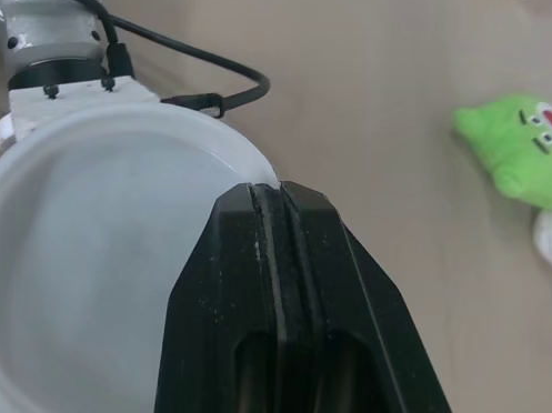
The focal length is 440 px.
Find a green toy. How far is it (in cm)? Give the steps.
Position in the image: (523, 141)
Edge pixels: (519, 96), (519, 199)
Apparent size = 199 - 96 = 103 px
Actual size ≈ 8.0 cm
Depth = focal length × actual size / apparent size = 440 × 8.0 / 103 = 34.2 cm
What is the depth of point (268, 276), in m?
0.064
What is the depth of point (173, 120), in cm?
9.8
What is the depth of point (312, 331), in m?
0.058
